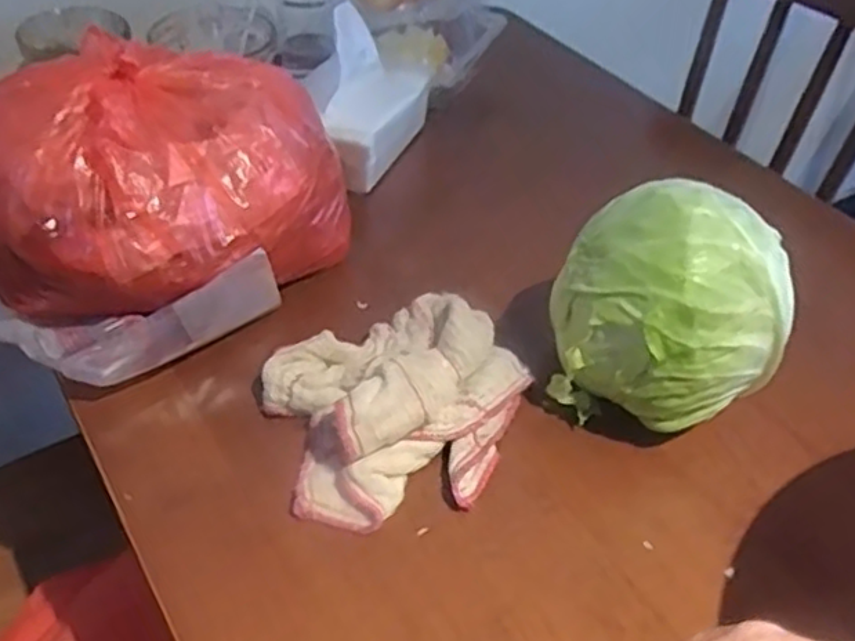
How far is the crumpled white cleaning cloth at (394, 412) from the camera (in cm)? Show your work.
Opposite edges: (305, 445), (531, 377)
Physical size: about 14.0 cm
Size in the image = sqrt((531 - 305)^2 + (445 - 377)^2) = 236 px
Focal length: about 780 px
Depth = focal length * physical size / size in the image = 780 * 14.0 / 236 = 46.3 cm
